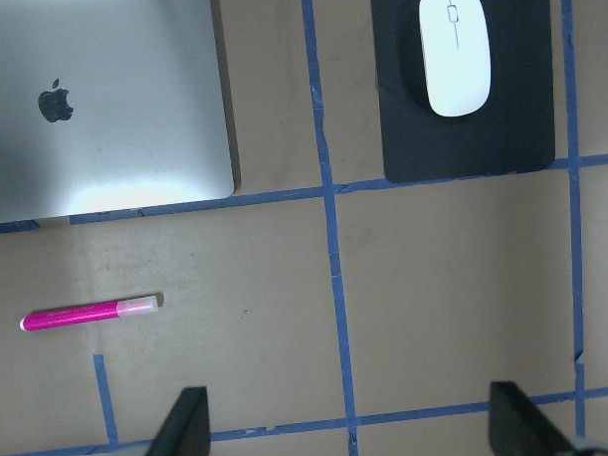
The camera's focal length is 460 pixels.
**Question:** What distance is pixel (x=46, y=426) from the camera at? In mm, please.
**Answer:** ~478 mm.

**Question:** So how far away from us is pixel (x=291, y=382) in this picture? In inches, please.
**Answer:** ~18.5 in.

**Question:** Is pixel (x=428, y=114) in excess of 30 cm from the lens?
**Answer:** Yes.

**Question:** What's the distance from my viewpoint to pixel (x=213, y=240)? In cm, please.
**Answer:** ~45.0 cm.

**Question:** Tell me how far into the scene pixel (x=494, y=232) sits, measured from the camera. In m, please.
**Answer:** ~0.448 m.

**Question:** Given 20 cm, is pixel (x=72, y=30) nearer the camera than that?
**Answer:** No.

